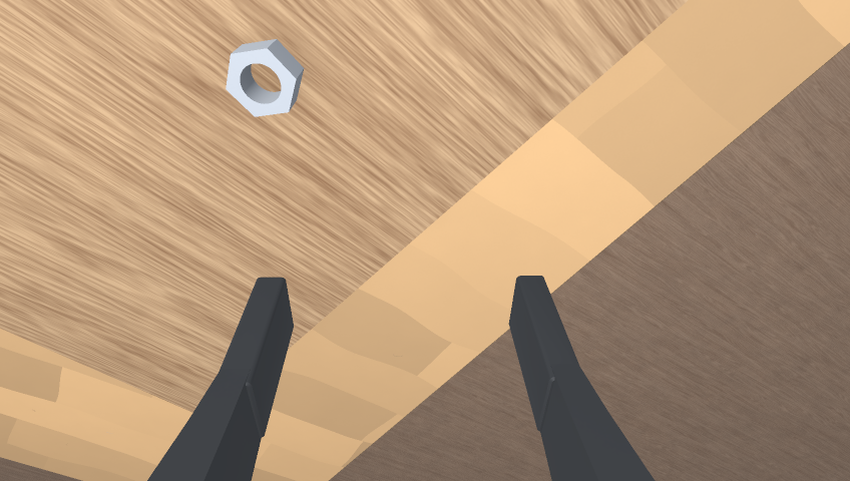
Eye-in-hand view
Does the nut lie on the left-hand or right-hand side of the gripper?
Left

Which side of the fingers is point (41, 378) on, and how far over?
Left 26.0 centimeters

how far left-right is point (220, 343) relative to the hand
Left 12.1 centimeters

For alignment with point (585, 167), what lateral step should the arm take?
Right 8.6 centimeters

Would a 5 centimeters advance of the TCP along its approach vector fall short of the nut? Return a boolean.
True

